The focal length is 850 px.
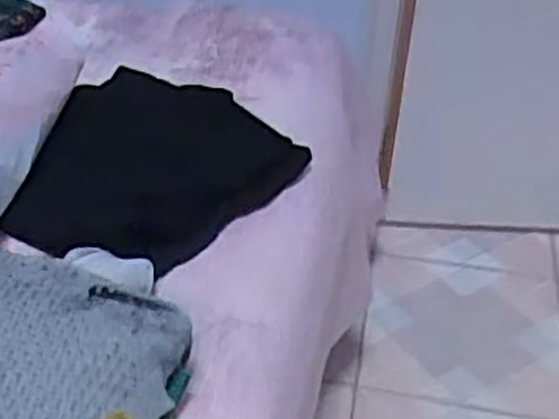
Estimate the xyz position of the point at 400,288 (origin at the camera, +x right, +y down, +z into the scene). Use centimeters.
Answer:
(19.0, 12.6, 138.1)

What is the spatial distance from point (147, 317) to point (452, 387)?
739 mm

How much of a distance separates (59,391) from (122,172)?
292 millimetres

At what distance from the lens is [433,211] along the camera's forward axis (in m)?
1.505

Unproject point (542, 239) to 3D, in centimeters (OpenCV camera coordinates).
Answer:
(44.4, 5.2, 150.8)

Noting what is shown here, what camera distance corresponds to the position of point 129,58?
1.114m

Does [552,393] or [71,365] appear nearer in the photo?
[71,365]

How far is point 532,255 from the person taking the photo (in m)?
1.476

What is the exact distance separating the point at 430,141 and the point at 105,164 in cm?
74.9

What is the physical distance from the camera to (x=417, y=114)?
138.3 cm

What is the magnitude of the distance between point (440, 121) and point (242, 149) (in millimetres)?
627

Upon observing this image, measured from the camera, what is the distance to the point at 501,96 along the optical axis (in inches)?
58.26

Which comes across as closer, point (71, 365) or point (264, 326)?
point (71, 365)

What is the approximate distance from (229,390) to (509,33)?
94.5cm

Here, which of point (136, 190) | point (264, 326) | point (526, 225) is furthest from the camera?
point (526, 225)

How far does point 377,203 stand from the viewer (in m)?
1.418

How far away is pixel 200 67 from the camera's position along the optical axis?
42.88 inches

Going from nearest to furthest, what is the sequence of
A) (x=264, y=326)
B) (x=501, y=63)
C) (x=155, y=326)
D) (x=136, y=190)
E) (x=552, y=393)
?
(x=155, y=326) → (x=264, y=326) → (x=136, y=190) → (x=552, y=393) → (x=501, y=63)

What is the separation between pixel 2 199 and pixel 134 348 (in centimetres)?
29.3

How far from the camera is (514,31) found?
141.5cm

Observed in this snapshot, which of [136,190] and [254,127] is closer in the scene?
[136,190]

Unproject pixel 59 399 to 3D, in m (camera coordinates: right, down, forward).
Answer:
(-0.149, 0.128, 0.559)

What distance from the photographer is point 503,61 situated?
56.75 inches
